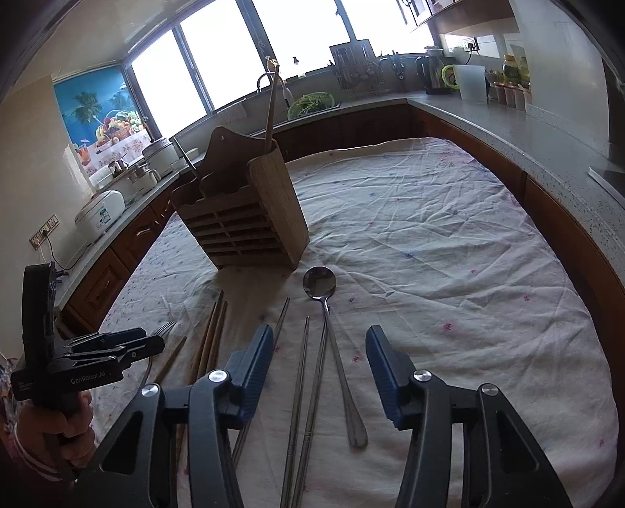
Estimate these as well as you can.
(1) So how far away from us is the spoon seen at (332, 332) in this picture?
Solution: 21.1 cm
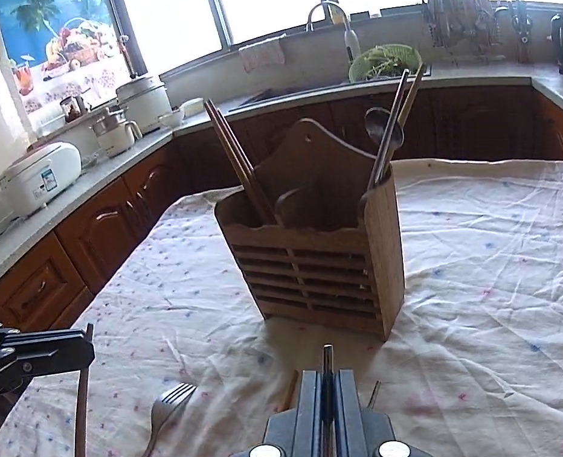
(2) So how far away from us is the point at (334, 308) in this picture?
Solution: 33.1 cm
